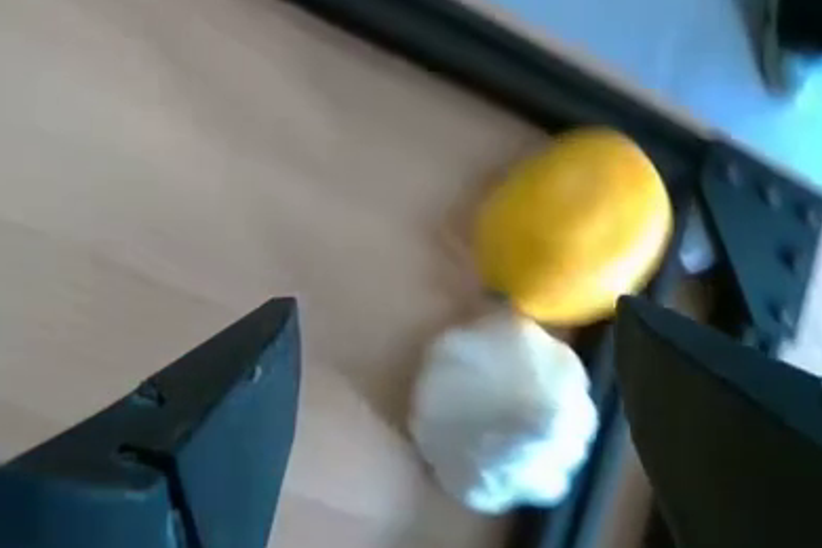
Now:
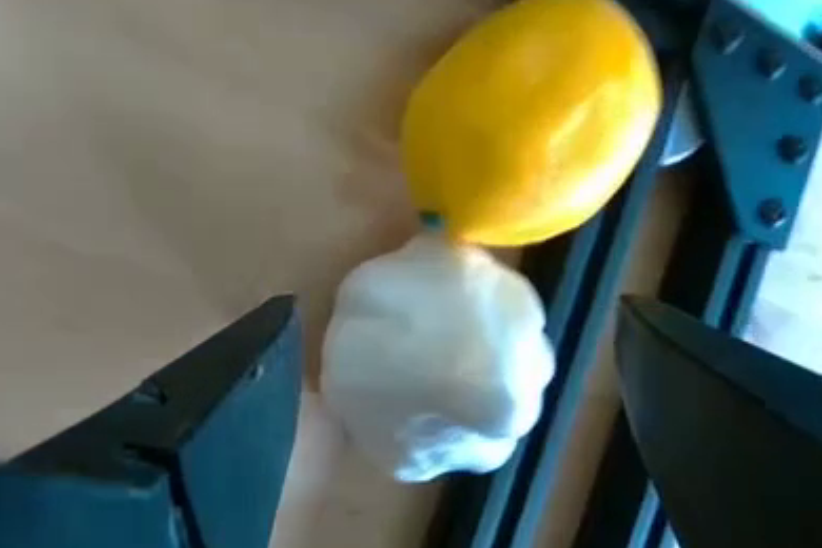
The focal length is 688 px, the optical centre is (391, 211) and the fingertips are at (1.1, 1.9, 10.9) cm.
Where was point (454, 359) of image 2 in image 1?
[512, 401]
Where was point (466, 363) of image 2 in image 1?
[522, 404]
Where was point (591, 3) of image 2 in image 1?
[611, 144]
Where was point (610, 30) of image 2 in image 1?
[626, 164]
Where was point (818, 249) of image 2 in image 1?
out of view
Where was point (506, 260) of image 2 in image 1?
[556, 335]
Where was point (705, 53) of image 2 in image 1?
[711, 184]
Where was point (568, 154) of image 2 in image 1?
[596, 250]
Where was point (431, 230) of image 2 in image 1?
[495, 307]
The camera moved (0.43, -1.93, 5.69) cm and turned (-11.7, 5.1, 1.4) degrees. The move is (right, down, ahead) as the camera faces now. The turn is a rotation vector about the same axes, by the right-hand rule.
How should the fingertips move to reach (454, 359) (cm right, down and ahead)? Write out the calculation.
Match in image 1: (512, 401)
Lens distortion: small
With the camera's turn undone = (512, 401) rotated by (11.7, -5.1, -1.4) degrees = (449, 252)
Disparity in y = 252 − 359 = -107 px
Pixels from centre = 252 − 211 = 41 px
Depth = (focal length × move down − pixels from centre × move ahead) ÷ disparity = (688 × (-1.93) − 41 × 5.69) ÷ (-107) = (-1327.84 − 233.29) ÷ (-107) = -1561.13 ÷ (-107) = 14.6 cm
Right of the camera = (x − centre x) × depth ÷ focal length = (454 − 391) × 14.6 ÷ 688 = 1.3 cm
Down from the camera = (y − centre y) × depth ÷ focal length = (359 − 211) × 14.6 ÷ 688 = 3.1 cm
Offset = (right, down, depth) − fingertips = (1.3, 3.1, 14.6) − (1.1, 1.9, 10.9) = (0.2, 1.2, 3.7) cm
Between the fingers? no
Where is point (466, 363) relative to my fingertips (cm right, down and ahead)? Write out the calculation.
Match in image 1: (522, 404)
Lens distortion: small
With the camera's turn undone = (522, 404) rotated by (11.7, -5.1, -1.4) degrees = (459, 255)
Disparity in y = 255 − 363 = -108 px
Pixels from centre = 255 − 211 = 44 px
Depth = (focal length × move down − pixels from centre × move ahead) ÷ disparity = (688 × (-1.93) − 44 × 5.69) ÷ (-108) = (-1327.84 − 250.36) ÷ (-108) = -1578.2 ÷ (-108) = 14.6 cm
Right of the camera = (x − centre x) × depth ÷ focal length = (466 − 391) × 14.6 ÷ 688 = 1.6 cm
Down from the camera = (y − centre y) × depth ÷ focal length = (363 − 211) × 14.6 ÷ 688 = 3.2 cm
Offset = (right, down, depth) − fingertips = (1.6, 3.2, 14.6) − (1.1, 1.9, 10.9) = (0.5, 1.3, 3.7) cm
Between the fingers? no
